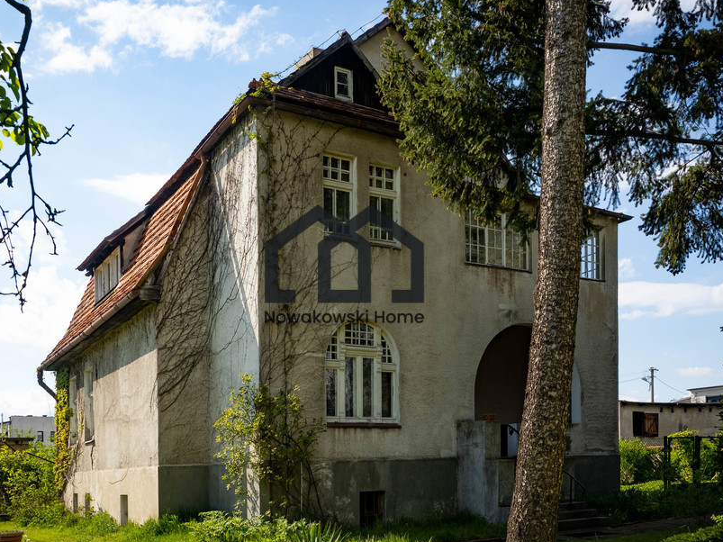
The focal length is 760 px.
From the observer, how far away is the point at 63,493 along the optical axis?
2022cm

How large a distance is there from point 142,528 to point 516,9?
34.7ft

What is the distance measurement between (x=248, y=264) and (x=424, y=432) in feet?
14.7

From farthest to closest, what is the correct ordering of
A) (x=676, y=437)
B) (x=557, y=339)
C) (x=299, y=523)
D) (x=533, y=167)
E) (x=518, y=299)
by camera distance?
(x=676, y=437)
(x=518, y=299)
(x=533, y=167)
(x=299, y=523)
(x=557, y=339)

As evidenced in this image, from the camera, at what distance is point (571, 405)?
1733 cm

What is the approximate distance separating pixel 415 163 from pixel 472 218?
7.34 ft

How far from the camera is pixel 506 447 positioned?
17.9 metres

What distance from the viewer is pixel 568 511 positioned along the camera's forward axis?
14561mm

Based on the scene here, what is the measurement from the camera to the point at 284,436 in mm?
12130

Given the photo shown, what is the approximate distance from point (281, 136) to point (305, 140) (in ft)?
1.59

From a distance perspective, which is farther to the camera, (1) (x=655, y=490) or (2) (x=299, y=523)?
(1) (x=655, y=490)

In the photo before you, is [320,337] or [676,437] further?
[676,437]

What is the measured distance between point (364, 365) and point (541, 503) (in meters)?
5.56

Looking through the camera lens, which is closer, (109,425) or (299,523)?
(299,523)

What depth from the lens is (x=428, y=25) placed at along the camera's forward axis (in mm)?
12214

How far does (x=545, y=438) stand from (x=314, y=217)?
6.21 metres

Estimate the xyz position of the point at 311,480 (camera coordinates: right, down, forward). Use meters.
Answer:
(-0.83, 3.42, 12.35)

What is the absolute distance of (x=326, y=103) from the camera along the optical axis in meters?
13.6

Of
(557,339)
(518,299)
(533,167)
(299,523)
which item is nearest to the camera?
(557,339)

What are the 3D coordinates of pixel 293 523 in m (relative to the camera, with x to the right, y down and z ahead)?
(-1.01, 3.72, 11.13)

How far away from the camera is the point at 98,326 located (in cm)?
1603

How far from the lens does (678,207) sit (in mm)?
13466

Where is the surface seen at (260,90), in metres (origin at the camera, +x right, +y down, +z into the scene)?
(-1.72, -3.07, 12.81)
